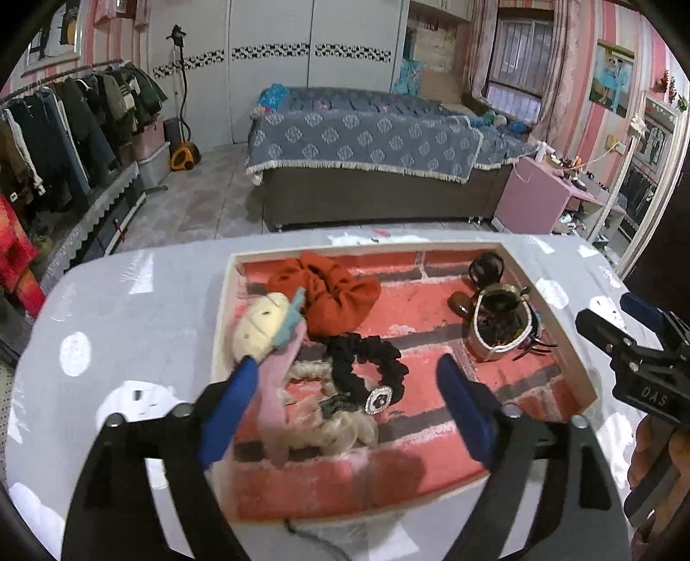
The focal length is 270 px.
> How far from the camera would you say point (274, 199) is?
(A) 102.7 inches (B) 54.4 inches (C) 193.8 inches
B
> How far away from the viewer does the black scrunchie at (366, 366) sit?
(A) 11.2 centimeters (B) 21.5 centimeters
B
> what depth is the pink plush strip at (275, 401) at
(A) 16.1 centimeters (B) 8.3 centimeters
A
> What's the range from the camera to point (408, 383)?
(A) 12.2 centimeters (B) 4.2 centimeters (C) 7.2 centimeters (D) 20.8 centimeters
D
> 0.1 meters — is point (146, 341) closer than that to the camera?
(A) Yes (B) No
B
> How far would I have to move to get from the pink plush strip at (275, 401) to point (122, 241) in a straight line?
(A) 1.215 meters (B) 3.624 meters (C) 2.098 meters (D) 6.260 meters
C
